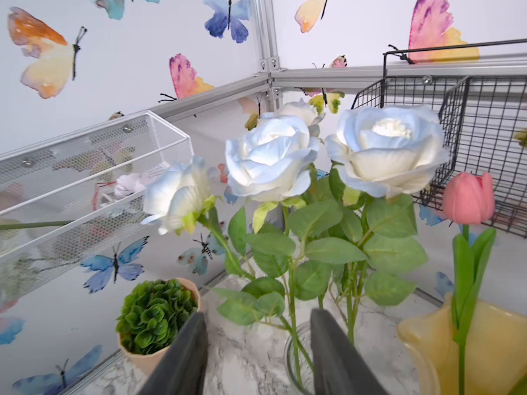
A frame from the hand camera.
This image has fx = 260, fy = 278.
how far left right up down to get on the yellow vase
Answer in a sentence. -> Move 23.7 cm to the right and 14.1 cm down to align with the yellow vase.
What's the left/right, up/down, in/out move that gets the jaws onto the pale blue-white bloom @ [389, 152]? Answer in a sentence. -> It needs 8.9 cm to the right, 2.9 cm up and 9.7 cm forward.
Camera view: the pink tulip left or right of the gripper? Answer in a sentence. -> That's right.
How much approach distance remains between the fingertips and the yellow vase? Answer in a sentence. -> That'd be 9.0 cm.
how far do the fingers have to go forward to get to the pink tulip
Tell me briefly. -> Around 12.6 cm forward.
